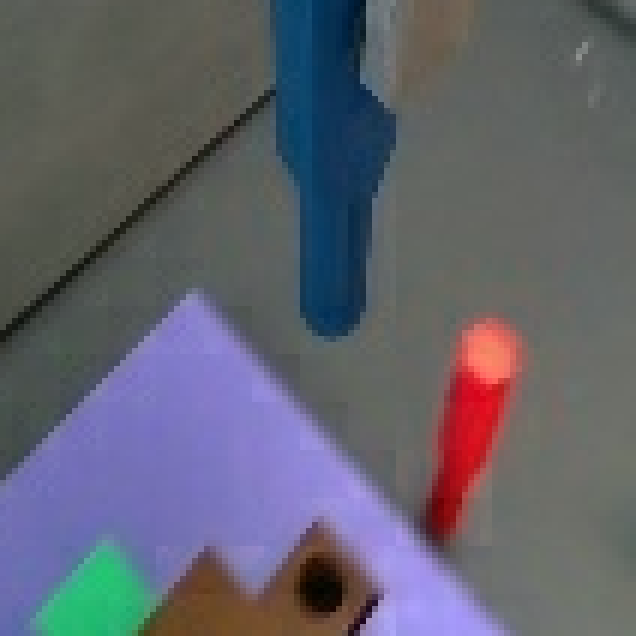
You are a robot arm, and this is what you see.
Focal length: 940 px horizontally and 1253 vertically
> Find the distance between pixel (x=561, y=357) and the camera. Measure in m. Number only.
0.500
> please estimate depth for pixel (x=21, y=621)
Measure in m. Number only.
0.354
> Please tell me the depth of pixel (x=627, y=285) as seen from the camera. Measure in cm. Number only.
52.6
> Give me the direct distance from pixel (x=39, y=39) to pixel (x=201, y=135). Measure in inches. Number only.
4.0
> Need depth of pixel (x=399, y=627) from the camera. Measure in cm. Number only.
36.9
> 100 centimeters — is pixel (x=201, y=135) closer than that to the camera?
yes
